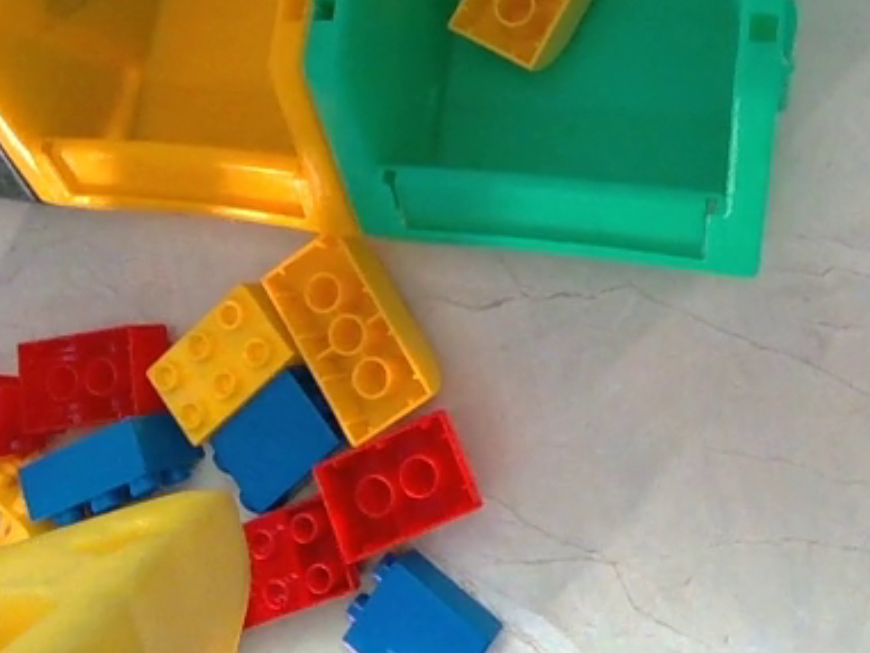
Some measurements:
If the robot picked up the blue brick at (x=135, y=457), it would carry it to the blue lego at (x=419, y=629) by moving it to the right in the frame.
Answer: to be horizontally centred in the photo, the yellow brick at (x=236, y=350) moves right.
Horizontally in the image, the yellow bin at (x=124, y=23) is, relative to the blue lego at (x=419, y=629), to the left.
